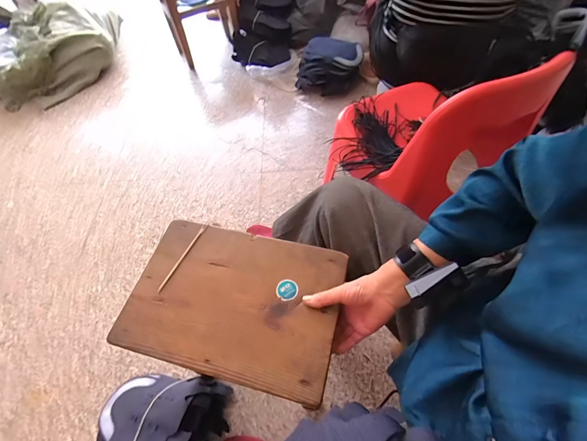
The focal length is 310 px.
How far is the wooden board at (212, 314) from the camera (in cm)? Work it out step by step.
Opposite edges: (121, 309), (328, 375)
Real span: about 34.4 cm
Span in the image = sqrt((328 - 121)^2 + (375 - 309)^2) = 217 px
Depth = focal length * real span / span in the image = 310 * 34.4 / 217 = 49.1 cm
